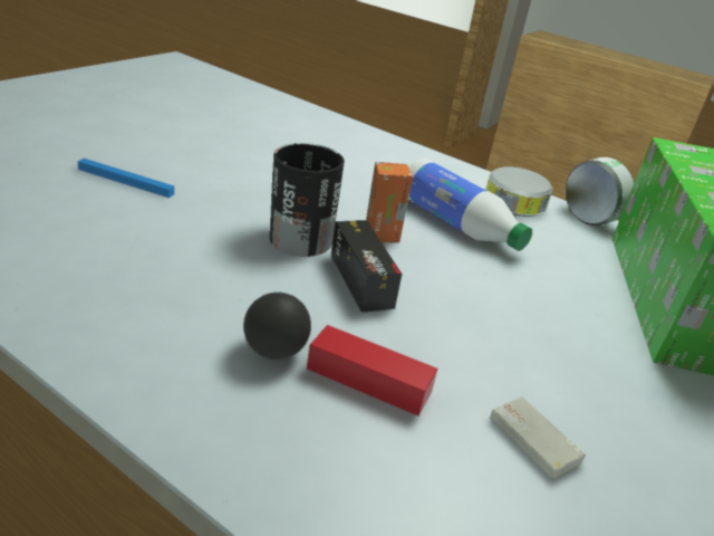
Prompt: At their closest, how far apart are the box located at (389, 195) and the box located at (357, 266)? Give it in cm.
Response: Approx. 2.9 centimeters.

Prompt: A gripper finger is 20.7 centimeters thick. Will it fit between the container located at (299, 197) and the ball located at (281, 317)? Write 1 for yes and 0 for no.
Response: 0

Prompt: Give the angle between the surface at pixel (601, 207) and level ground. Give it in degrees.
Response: Approx. 90 deg.

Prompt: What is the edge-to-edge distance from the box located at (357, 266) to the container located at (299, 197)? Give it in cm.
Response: Approx. 0.7 centimeters.

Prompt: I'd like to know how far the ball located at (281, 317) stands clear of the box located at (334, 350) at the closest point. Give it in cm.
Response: Approx. 0.5 centimeters.

